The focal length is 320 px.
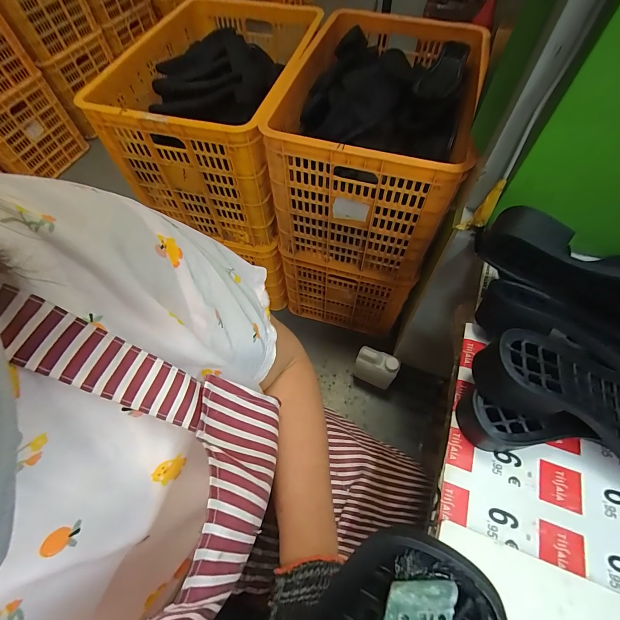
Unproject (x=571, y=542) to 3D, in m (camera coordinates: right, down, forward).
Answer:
(0.244, 0.216, 0.302)

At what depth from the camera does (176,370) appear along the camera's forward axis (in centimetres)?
19.5

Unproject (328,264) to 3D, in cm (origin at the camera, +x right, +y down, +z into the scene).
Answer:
(5.4, -13.4, 94.8)

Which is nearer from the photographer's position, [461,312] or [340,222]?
[461,312]

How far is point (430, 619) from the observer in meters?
0.15

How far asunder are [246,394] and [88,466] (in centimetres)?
9.8

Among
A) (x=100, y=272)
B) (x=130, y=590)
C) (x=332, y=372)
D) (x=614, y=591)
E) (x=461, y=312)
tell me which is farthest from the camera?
(x=332, y=372)

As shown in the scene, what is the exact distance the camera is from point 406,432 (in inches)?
42.65

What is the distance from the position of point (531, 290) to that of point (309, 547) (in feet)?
1.20

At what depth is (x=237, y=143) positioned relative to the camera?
27.24 inches

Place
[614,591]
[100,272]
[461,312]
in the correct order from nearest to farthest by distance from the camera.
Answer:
[100,272]
[614,591]
[461,312]

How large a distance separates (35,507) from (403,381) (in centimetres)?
113.5

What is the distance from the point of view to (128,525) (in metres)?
0.19

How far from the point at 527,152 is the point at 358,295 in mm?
682

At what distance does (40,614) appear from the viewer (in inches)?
6.80

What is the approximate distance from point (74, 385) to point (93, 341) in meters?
0.02

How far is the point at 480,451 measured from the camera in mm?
342

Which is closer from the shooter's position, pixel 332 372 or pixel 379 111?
pixel 379 111

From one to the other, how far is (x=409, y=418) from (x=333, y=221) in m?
0.71

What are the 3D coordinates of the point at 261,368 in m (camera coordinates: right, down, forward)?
(-0.043, 0.052, 0.292)

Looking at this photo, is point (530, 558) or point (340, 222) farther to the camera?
point (340, 222)

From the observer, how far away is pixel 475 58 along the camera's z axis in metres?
0.83

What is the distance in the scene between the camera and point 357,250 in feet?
2.83
